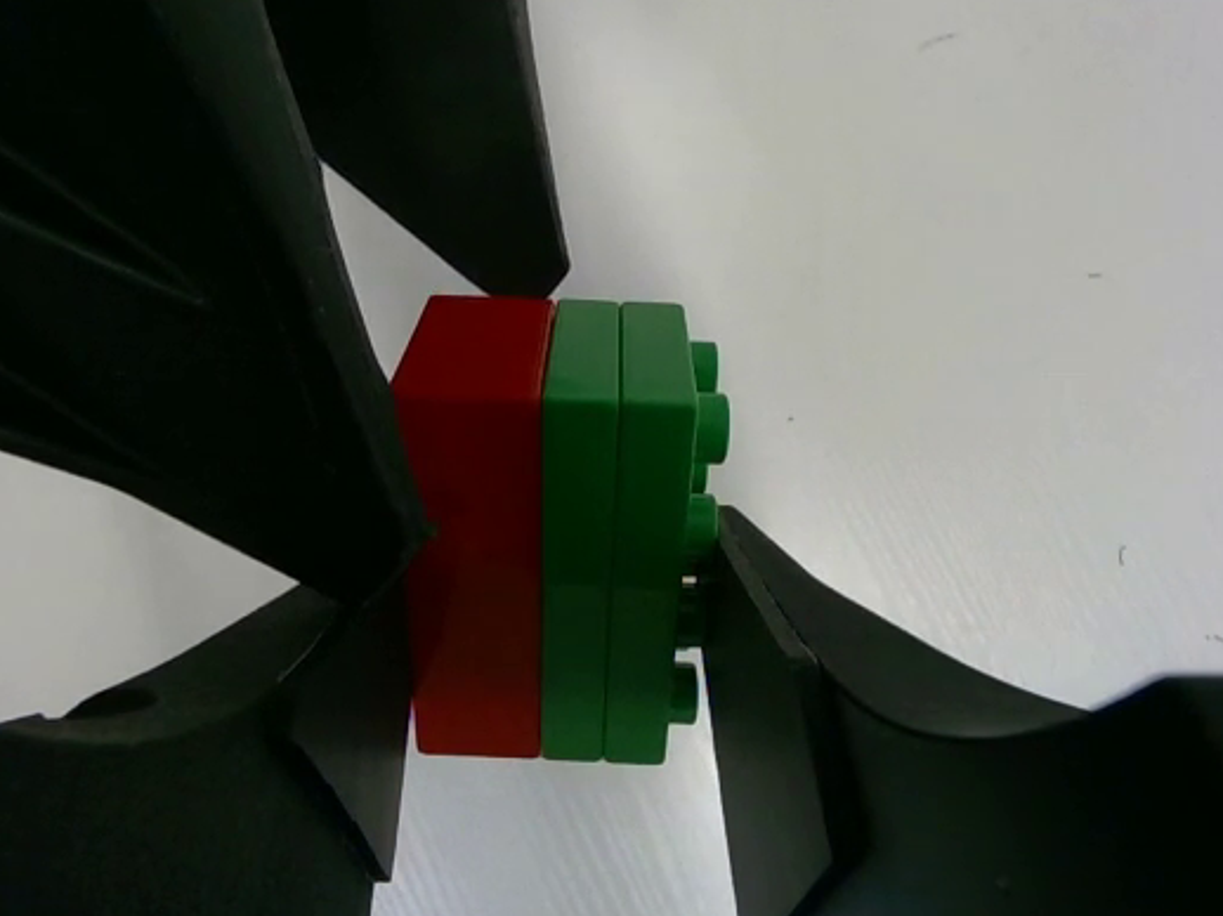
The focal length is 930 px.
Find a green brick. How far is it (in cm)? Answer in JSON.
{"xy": [584, 378], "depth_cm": 11.7}
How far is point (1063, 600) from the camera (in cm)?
31.1
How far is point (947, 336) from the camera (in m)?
0.327
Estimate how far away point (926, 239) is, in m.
0.333
